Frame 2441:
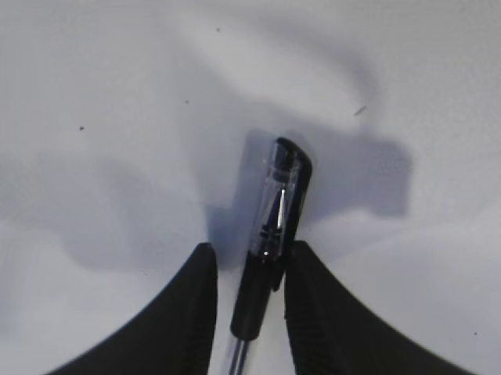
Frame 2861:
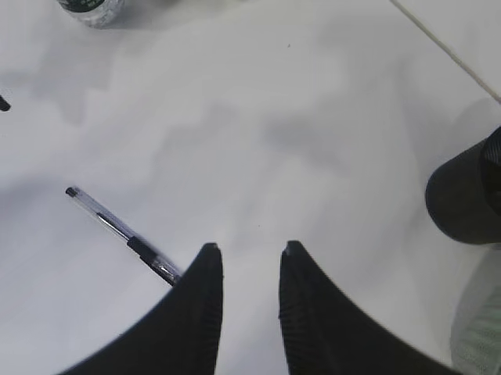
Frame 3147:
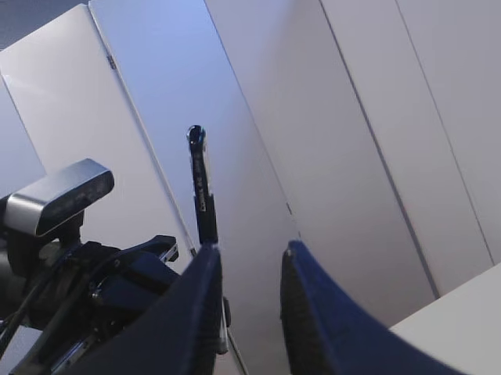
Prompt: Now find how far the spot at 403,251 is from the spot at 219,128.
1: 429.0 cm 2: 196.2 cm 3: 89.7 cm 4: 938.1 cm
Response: 3

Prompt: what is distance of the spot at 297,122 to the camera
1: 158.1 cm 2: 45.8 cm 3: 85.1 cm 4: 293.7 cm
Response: 1

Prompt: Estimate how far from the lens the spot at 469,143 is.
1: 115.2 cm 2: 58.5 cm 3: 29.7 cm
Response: 1

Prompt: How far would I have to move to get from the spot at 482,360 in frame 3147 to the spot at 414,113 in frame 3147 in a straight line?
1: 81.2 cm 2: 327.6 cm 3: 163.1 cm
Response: 1

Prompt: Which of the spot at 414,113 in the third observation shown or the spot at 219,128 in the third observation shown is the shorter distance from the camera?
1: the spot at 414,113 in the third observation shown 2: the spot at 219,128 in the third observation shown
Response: 1

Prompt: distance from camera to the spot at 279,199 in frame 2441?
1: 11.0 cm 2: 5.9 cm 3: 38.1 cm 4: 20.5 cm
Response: 1

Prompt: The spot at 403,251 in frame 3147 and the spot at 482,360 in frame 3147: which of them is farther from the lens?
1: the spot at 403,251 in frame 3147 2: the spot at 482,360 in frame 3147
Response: 1

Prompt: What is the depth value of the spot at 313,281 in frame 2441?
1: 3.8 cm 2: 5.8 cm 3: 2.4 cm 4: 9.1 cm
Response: 4

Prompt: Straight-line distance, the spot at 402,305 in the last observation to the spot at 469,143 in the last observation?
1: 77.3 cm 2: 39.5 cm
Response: 1

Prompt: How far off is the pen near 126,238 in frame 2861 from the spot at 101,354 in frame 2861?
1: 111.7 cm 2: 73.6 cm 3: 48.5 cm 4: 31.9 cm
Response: 4

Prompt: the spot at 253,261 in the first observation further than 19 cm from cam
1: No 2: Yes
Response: 1

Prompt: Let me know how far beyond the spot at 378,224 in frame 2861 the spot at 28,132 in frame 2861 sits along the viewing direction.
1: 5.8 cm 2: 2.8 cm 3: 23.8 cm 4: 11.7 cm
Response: 1

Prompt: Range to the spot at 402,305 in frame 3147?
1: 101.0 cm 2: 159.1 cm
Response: 2

